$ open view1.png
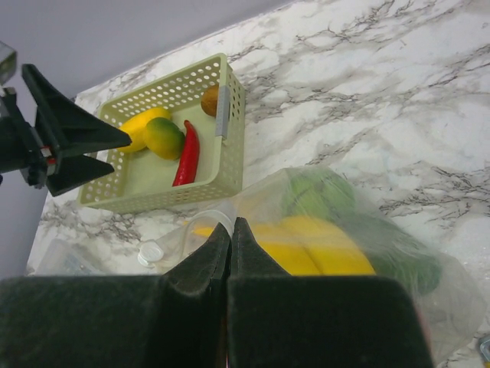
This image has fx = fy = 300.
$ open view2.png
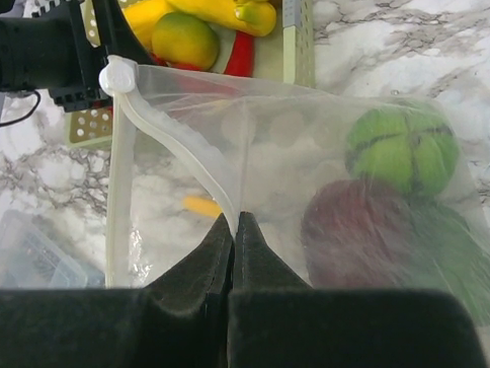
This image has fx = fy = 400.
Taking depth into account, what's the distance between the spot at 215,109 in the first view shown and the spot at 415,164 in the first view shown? Around 295 millimetres.
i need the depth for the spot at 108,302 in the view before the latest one Around 32 millimetres.
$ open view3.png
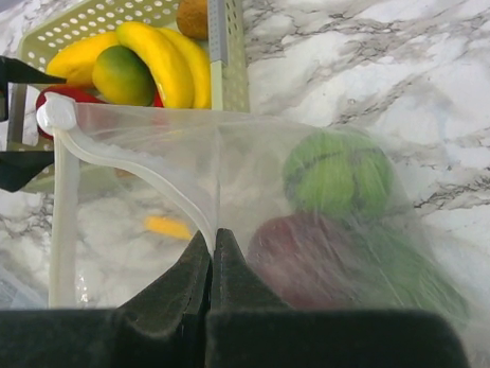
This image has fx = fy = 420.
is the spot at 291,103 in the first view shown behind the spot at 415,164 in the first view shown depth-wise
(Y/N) Y.
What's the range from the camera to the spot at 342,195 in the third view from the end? Around 351 millimetres.
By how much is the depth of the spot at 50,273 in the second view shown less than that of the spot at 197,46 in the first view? 115 millimetres.
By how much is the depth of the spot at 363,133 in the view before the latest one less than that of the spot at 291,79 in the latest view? 98 millimetres.
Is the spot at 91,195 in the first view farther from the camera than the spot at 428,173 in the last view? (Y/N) Y.
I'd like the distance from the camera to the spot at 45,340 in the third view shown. Around 32 millimetres.
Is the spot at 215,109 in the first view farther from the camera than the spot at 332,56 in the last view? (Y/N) Y.
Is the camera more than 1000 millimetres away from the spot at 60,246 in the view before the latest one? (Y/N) N.
